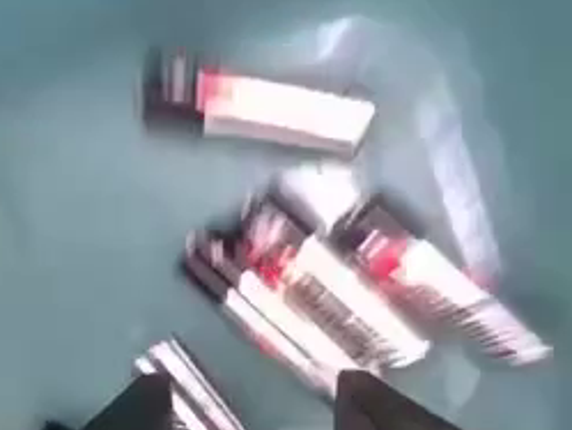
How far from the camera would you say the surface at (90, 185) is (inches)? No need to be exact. Close to 7 in.
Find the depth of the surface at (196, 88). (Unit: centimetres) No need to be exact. Approximately 17 cm.
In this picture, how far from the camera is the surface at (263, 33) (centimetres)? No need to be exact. It's 18 cm away.
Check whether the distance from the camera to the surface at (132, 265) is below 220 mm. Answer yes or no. Yes
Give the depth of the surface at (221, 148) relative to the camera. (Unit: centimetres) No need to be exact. It's about 18 cm away.
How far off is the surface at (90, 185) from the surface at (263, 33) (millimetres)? Somewhere around 54 mm.
